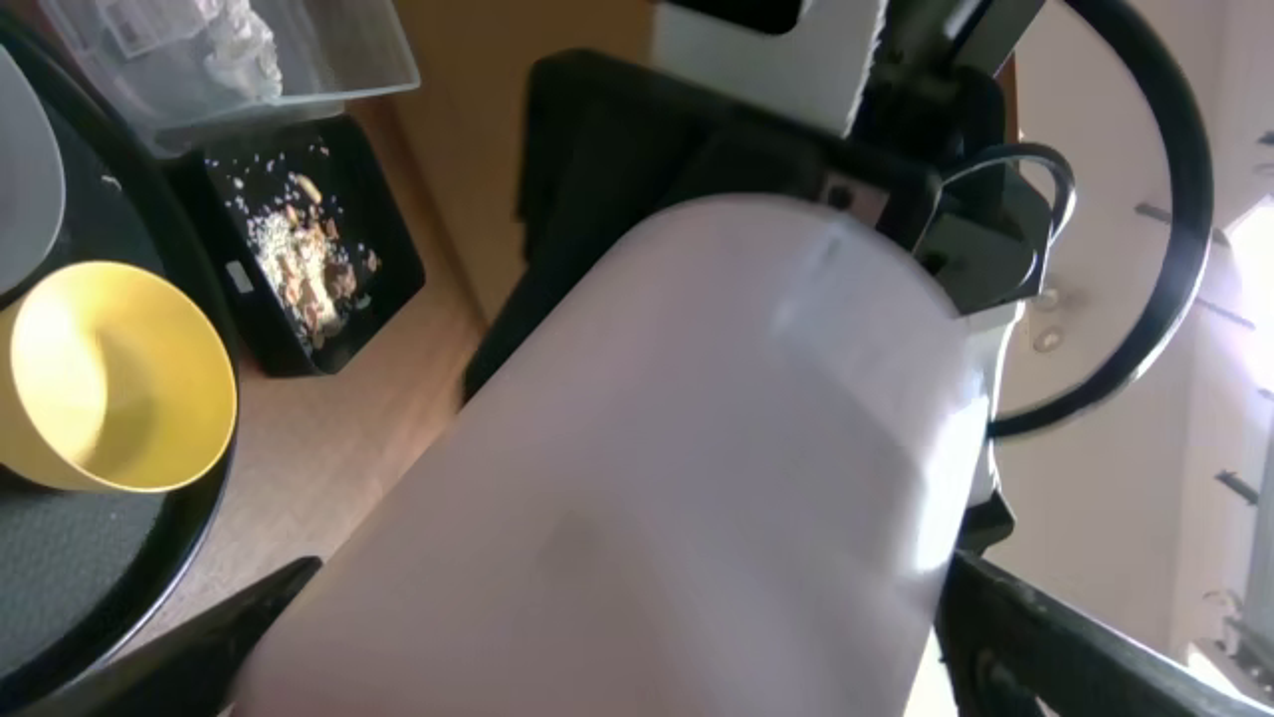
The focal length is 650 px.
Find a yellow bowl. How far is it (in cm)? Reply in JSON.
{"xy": [116, 375], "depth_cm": 35.9}
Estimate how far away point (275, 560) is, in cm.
44.8
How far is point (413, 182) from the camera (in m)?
0.835
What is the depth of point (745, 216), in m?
0.105
